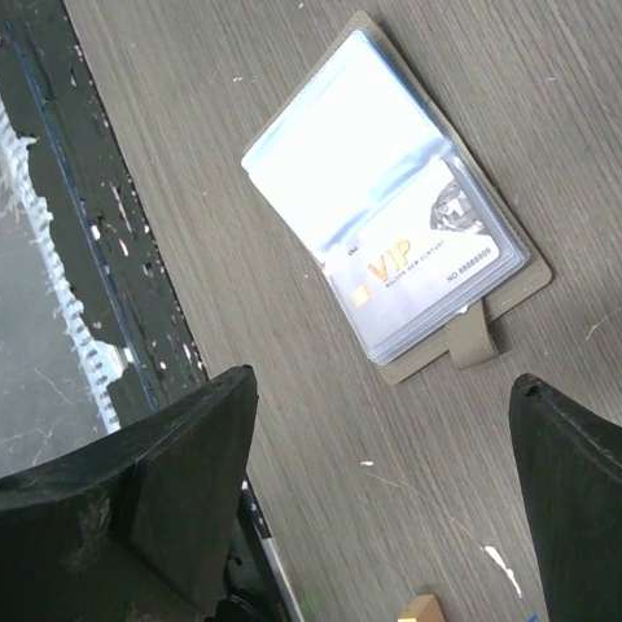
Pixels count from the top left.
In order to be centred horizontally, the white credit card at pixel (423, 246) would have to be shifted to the left.
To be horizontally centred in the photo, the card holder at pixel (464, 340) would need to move left.
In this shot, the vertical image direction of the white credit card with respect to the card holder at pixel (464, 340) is up.
